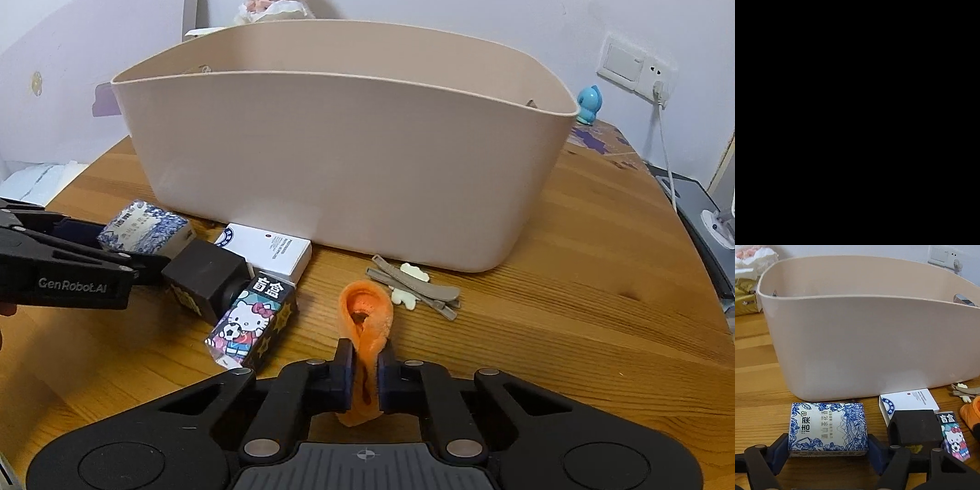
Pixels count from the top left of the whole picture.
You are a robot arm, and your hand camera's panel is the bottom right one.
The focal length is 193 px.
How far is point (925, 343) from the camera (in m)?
0.141
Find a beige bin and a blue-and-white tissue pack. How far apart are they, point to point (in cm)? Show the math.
Beige bin: at (879, 339), depth ≈ 13.4 cm
Blue-and-white tissue pack: at (828, 426), depth ≈ 14.5 cm
Gap across the image ≈ 7.5 cm
Depth gap = 14.5 − 13.4 = 1.1 cm
Distance = √(gap across the image² + depth gap²) = √(7.5² + 1.1²) = 7.6 cm
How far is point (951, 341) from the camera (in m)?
0.142
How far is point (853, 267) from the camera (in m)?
0.256
